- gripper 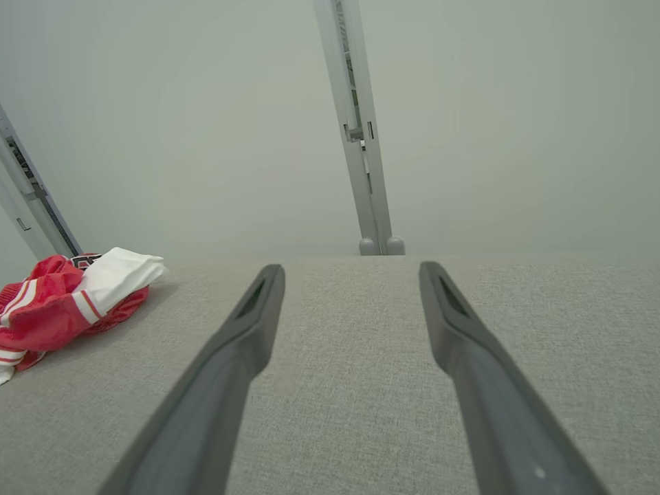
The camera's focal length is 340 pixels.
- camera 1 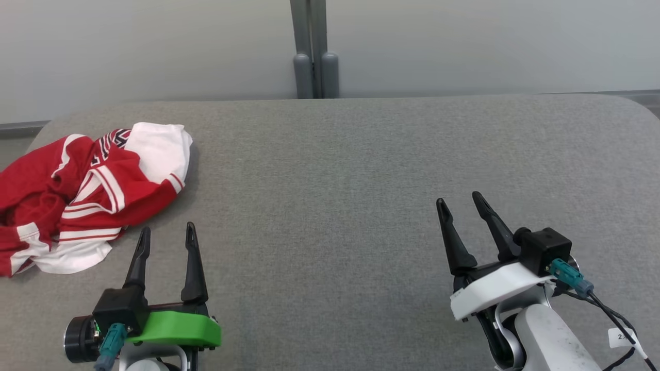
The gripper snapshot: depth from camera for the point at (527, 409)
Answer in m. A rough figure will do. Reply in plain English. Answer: Its depth is about 0.06 m.
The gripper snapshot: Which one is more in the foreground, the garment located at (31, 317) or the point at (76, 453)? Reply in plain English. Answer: The point at (76, 453) is closer to the camera.
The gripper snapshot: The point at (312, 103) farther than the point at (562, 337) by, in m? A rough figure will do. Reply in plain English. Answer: 0.44 m, approximately.
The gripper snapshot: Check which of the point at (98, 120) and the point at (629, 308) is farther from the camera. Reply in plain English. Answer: The farther one is the point at (98, 120).
